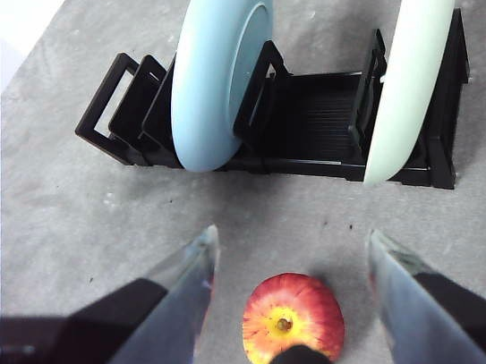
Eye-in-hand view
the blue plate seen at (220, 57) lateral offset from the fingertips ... Left: 5.2 cm
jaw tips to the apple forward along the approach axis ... 10.1 cm
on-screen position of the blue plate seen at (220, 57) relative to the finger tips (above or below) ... Above
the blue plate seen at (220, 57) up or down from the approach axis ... Up
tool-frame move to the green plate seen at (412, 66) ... Right: 6.0 cm / up: 4.4 cm / forward: 9.4 cm
